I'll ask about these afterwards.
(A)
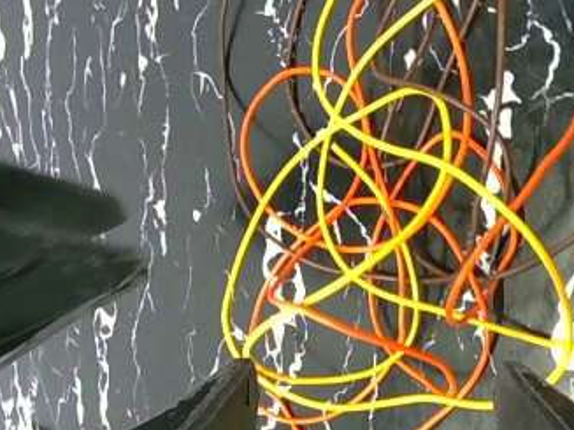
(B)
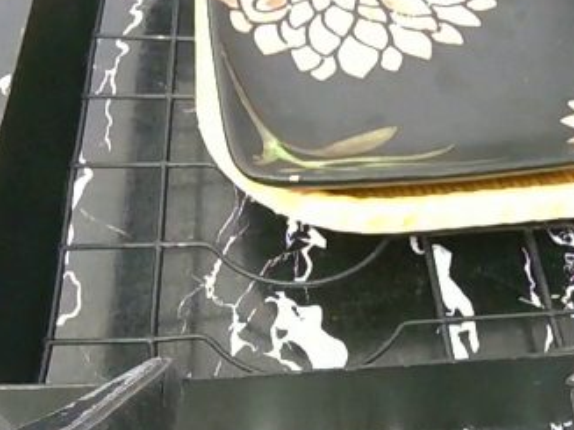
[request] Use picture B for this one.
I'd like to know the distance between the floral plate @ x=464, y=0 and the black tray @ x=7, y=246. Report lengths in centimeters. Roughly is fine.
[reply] 19 centimeters.
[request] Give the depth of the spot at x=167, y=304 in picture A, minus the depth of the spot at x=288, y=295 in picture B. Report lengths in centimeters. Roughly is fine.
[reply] 9 centimeters.
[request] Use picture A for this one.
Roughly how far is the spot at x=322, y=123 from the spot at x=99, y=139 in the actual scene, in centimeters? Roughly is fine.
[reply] 18 centimeters.
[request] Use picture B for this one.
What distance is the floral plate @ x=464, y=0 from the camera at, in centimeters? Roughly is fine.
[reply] 28 centimeters.
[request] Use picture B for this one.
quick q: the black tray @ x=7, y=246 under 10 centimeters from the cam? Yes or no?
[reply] No.
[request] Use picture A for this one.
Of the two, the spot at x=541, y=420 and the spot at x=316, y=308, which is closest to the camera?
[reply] The spot at x=541, y=420.
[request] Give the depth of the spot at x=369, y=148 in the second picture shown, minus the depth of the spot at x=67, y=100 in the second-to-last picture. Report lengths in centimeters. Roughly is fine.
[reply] -19 centimeters.
